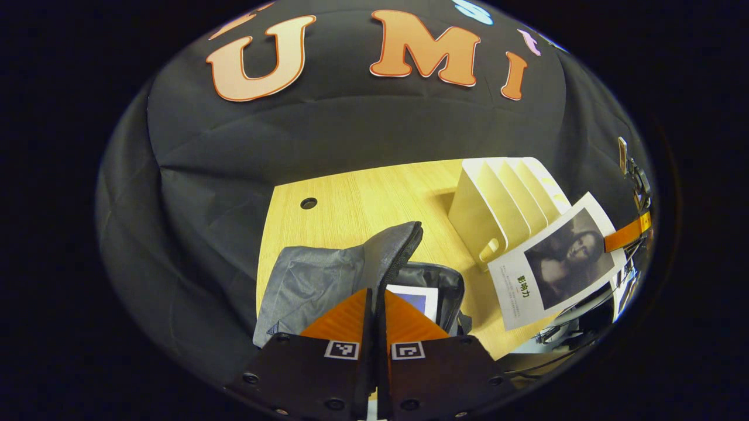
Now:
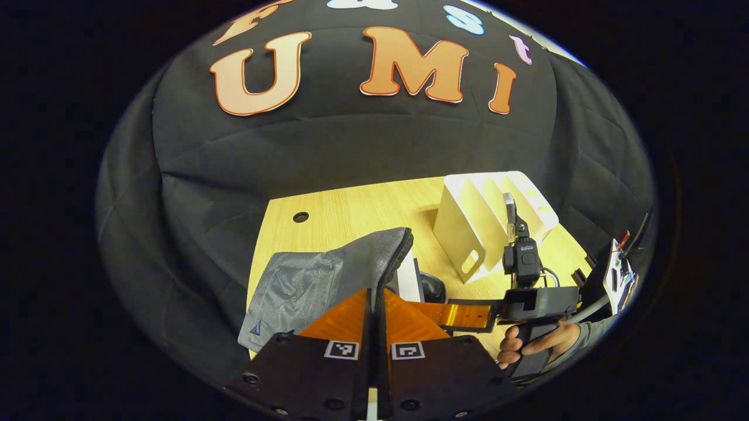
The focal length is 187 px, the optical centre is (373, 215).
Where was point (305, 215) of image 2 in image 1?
[313, 201]
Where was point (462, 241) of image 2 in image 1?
[481, 229]
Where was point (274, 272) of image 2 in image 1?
[287, 268]
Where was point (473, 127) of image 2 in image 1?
[486, 111]
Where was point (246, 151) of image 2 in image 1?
[248, 137]
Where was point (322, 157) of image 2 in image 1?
[330, 140]
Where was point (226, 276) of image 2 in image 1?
[232, 268]
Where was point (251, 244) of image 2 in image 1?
[258, 233]
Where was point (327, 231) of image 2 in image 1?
[338, 218]
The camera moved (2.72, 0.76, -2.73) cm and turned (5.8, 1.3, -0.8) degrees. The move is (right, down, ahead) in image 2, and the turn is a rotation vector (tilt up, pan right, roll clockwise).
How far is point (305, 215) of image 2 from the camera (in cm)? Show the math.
Same point in image 1: (313, 201)
Lens distortion: small
With the camera's turn undone = (313, 201) rotated by (-5.8, -1.3, 0.8) degrees = (309, 219)
Parallax in x = 309 - 305 = 4 px, too small to triangulate
Depth ≈ 62.1 cm
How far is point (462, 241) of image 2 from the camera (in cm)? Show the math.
Same point in image 1: (481, 229)
Lens distortion: too large to triangulate
Depth ≈ 40.6 cm
